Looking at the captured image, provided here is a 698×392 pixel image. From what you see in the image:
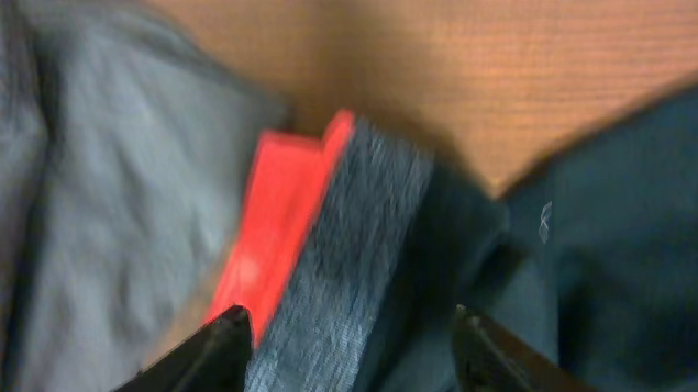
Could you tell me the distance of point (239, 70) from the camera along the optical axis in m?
0.180

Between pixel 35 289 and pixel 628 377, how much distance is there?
0.258m

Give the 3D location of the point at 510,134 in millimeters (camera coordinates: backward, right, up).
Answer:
(-186, 85, 32)

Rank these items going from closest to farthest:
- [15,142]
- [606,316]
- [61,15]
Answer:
[15,142]
[61,15]
[606,316]

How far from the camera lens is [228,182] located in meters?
0.166

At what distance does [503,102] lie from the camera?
0.612 ft

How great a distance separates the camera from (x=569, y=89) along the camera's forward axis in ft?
0.618

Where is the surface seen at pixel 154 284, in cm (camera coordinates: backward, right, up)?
(-15.4, -8.4, -3.8)

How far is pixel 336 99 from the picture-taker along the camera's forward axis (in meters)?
0.182

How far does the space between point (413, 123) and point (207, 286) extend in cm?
13.1

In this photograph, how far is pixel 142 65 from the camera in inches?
5.90

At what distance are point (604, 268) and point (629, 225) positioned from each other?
2.7cm

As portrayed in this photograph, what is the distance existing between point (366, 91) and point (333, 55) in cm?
2.5

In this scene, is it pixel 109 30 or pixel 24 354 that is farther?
pixel 109 30

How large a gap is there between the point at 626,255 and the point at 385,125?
146 millimetres

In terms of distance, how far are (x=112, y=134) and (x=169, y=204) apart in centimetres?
3.6

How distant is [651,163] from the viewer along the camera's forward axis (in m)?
0.186

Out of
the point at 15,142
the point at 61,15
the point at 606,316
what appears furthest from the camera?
the point at 606,316

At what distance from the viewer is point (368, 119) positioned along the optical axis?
18.2cm

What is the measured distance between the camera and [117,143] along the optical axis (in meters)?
0.145

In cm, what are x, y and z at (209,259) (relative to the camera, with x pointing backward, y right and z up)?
(-16.8, -6.6, -3.0)

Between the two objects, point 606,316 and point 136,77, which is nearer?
point 136,77
